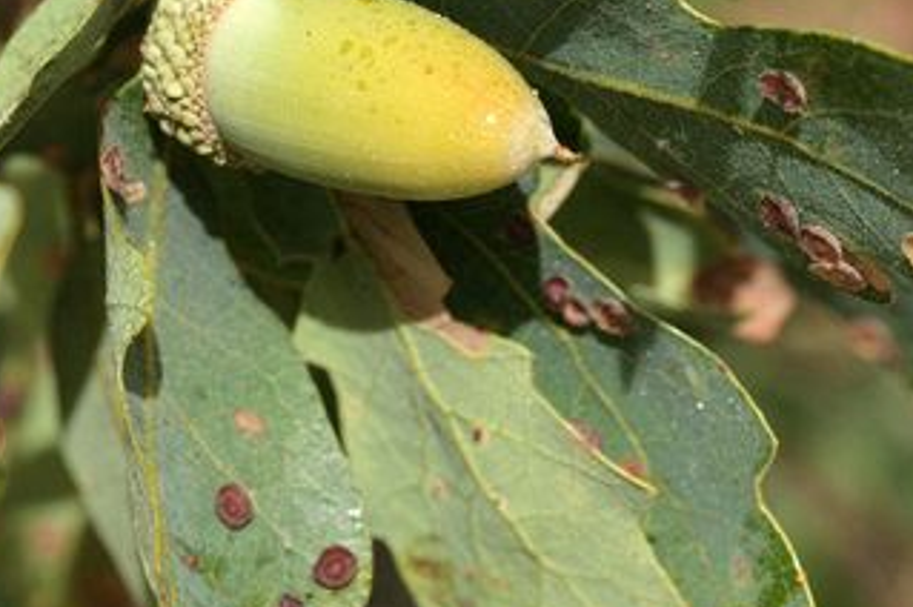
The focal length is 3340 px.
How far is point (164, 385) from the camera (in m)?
0.228
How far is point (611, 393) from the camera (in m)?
0.239
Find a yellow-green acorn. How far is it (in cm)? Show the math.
Position in the image: (336, 84)
Edges: (150, 32), (556, 147)
Apparent size = √((556 - 150)² + (147 - 32)²) = 422 px
Actual size ≈ 2.8 cm
Depth = focal length · actual size / apparent size = 3340 · 2.8 / 422 = 22.2 cm
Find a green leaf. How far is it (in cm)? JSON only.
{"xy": [201, 499], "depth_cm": 22.5}
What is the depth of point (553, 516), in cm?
23.9
